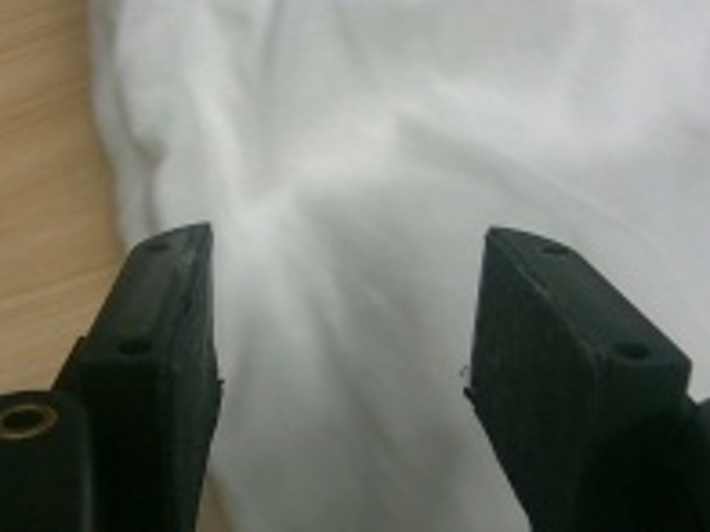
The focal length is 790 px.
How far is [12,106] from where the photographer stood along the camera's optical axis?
193 mm

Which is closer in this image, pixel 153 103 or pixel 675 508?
pixel 675 508

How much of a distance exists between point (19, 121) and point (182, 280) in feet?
0.408

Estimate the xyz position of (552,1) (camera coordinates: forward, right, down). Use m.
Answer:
(0.215, 0.052, -0.070)

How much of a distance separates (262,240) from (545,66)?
0.289 feet

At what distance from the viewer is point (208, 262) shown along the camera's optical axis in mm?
109

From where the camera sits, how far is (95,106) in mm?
194

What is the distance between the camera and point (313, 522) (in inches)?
5.74

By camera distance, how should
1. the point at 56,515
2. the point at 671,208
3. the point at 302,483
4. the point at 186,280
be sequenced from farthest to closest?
1. the point at 671,208
2. the point at 302,483
3. the point at 186,280
4. the point at 56,515

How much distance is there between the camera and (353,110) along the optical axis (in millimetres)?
192

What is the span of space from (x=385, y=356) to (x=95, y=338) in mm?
94

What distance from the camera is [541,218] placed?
183mm

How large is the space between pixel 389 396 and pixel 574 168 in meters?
0.073

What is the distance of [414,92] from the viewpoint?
19.7 centimetres

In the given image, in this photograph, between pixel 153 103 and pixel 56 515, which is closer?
pixel 56 515

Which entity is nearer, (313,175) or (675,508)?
(675,508)

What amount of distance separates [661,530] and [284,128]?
13.1 cm

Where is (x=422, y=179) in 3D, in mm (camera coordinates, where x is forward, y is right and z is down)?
(184, 15, -20)

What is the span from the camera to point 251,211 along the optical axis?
0.176 metres

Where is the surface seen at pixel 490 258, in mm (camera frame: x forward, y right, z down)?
(108, 18, -1)

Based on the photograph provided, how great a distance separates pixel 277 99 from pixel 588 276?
112 millimetres

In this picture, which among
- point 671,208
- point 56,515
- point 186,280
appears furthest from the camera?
point 671,208

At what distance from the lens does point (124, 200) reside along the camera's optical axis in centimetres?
17.8
